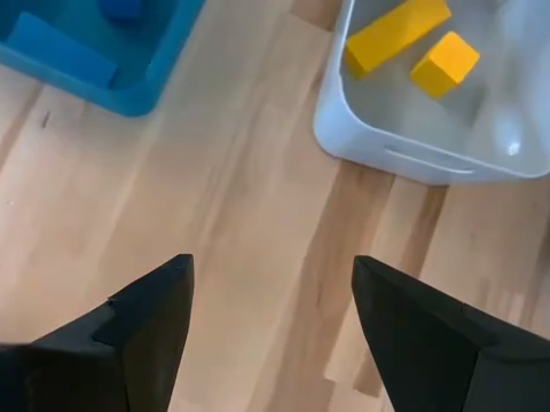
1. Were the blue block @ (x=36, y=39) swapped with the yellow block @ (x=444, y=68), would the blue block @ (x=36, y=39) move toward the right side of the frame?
Yes
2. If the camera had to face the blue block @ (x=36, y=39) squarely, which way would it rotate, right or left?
Left
